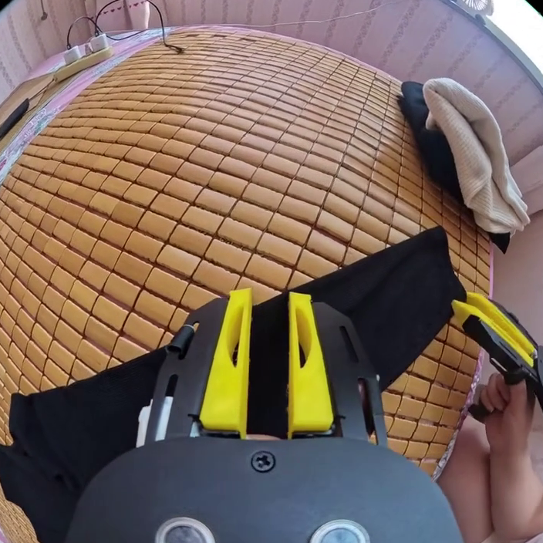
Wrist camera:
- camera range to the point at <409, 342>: 14.2 centimeters
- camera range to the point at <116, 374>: 11.5 centimeters
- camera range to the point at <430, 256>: 17.0 centimeters
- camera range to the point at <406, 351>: 13.9 centimeters
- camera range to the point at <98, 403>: 10.5 centimeters
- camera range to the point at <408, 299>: 15.3 centimeters
